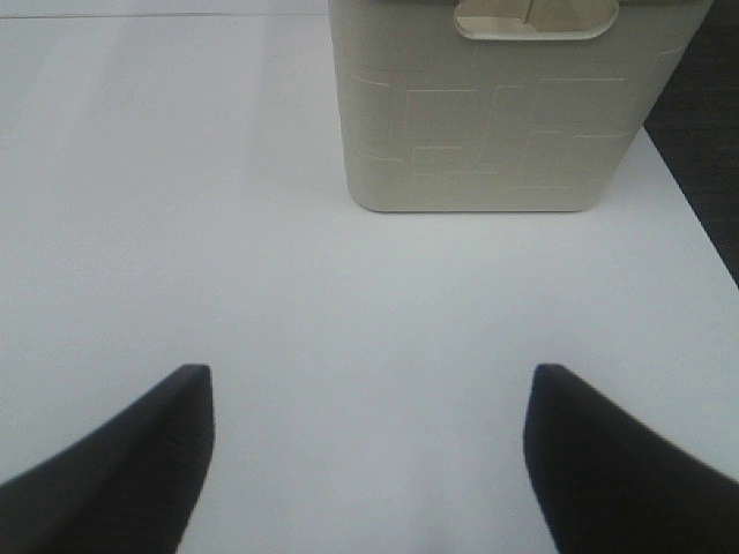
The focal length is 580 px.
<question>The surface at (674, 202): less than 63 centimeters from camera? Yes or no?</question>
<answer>Yes.</answer>
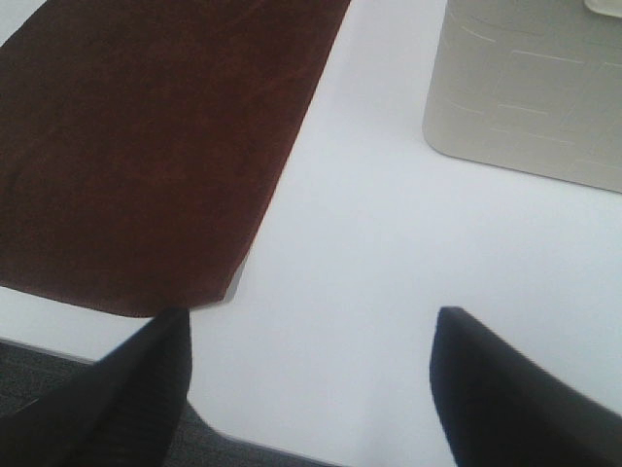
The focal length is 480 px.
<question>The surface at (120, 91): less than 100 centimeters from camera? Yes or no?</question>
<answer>Yes.</answer>
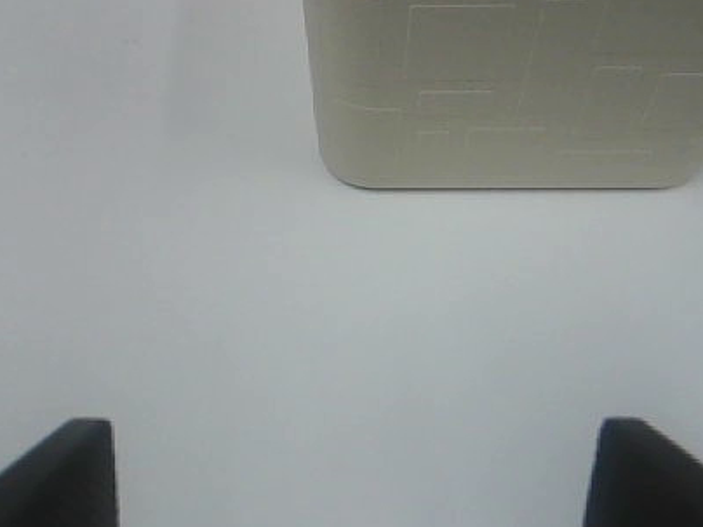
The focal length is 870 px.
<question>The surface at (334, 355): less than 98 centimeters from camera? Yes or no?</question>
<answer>Yes.</answer>
